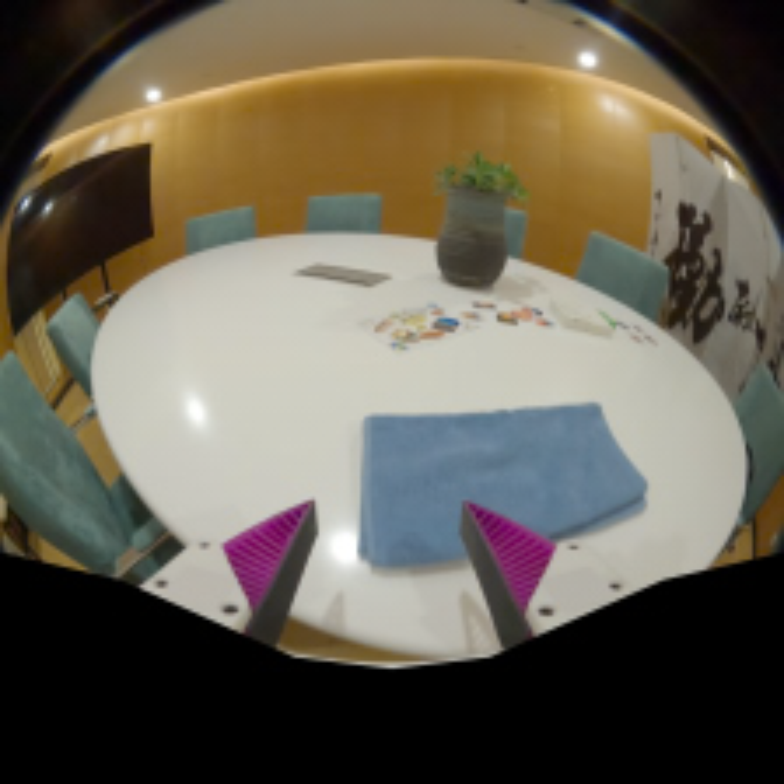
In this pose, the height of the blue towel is 2.0 cm.
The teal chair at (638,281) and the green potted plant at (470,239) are 103.4 cm apart.
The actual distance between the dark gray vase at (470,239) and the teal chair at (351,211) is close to 128.9 cm.
